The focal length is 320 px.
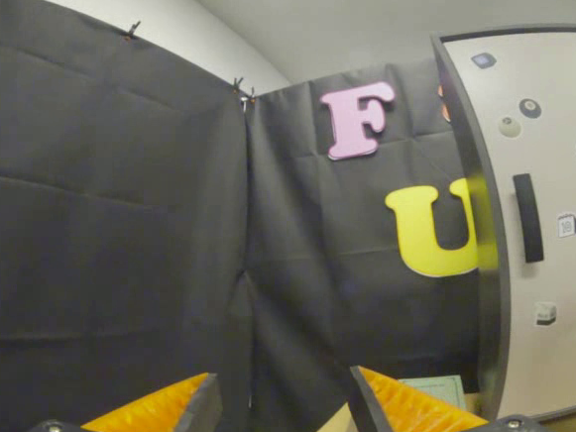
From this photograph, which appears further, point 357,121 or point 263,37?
point 263,37

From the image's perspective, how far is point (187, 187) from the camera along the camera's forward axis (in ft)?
3.216

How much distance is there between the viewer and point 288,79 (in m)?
3.034

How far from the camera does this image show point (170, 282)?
840 millimetres

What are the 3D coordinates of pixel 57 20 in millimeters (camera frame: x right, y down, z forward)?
(-632, -616, 531)

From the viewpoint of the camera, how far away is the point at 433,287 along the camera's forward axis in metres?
0.853

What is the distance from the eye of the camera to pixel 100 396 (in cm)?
53.8

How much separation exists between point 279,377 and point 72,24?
1.467 meters

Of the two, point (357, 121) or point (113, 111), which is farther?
point (357, 121)

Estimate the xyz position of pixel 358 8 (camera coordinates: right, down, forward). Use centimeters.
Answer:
(56.6, -188.3, 197.8)

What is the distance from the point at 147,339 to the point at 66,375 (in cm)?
26.0

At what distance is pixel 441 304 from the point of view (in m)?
0.834

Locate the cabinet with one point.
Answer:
[574, 252]

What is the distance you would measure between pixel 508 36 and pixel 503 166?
1.006 ft

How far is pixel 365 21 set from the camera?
2.107 m

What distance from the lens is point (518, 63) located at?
0.381m

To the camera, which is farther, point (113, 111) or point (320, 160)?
point (320, 160)

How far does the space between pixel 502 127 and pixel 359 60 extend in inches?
106.52
